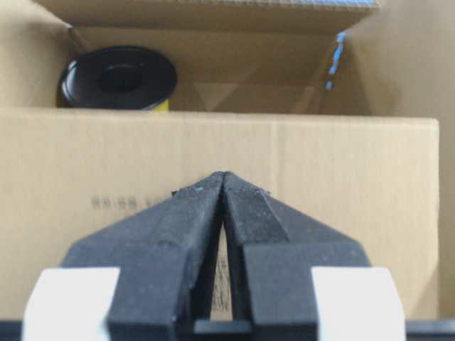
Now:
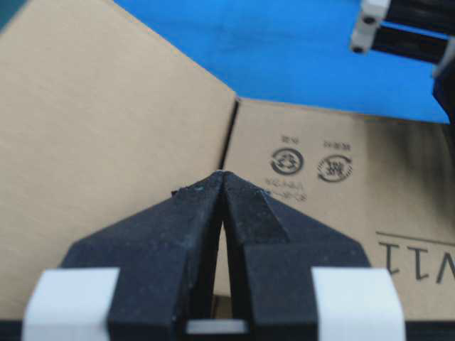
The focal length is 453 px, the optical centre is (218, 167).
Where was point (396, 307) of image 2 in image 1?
on the gripper
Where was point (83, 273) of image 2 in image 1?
on the gripper
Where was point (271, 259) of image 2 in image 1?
on the gripper
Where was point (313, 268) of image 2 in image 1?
on the gripper
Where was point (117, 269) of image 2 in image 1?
on the gripper
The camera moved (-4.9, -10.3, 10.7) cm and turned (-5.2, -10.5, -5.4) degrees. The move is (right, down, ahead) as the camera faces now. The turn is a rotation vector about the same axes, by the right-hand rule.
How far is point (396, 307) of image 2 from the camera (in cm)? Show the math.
In image 1: it moves with the camera, so can't triangulate
Depth by eye ≈ 6.6 cm
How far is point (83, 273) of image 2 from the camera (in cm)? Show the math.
In image 1: it moves with the camera, so can't triangulate
Depth by eye ≈ 7.1 cm
